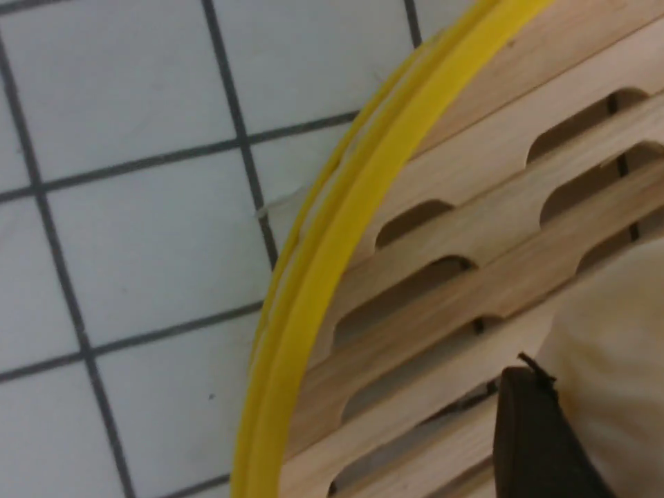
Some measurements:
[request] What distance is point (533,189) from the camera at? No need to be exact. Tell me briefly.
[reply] Maybe 146 millimeters.
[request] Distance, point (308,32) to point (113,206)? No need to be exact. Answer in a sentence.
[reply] I'd say 65 millimeters.
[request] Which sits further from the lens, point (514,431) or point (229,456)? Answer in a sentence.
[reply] Point (229,456), it's more distant.
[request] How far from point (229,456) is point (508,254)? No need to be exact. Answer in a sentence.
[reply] My estimate is 89 millimeters.
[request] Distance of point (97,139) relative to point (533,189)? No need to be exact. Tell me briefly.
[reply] Close to 105 millimeters.
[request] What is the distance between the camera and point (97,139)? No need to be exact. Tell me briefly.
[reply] 156 millimeters from the camera.
